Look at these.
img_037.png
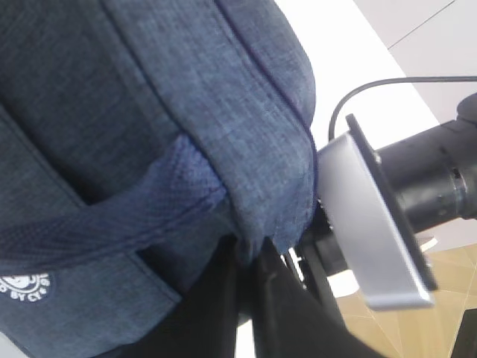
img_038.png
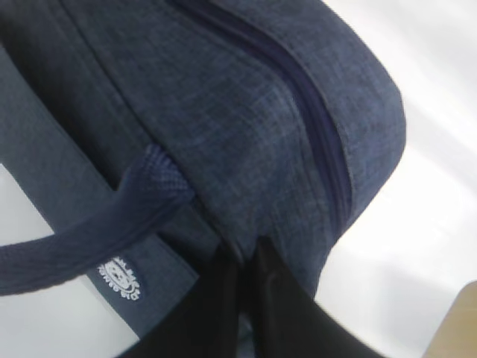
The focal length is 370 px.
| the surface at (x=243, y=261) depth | 10.2 centimetres |
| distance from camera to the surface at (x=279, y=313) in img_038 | 7.5 centimetres |
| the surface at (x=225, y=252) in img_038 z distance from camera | 10.2 centimetres |
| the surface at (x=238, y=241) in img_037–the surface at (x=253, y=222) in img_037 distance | 1.1 centimetres |
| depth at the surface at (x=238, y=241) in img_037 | 11.0 centimetres |
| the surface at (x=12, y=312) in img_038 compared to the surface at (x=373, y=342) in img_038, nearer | the surface at (x=12, y=312) in img_038 |
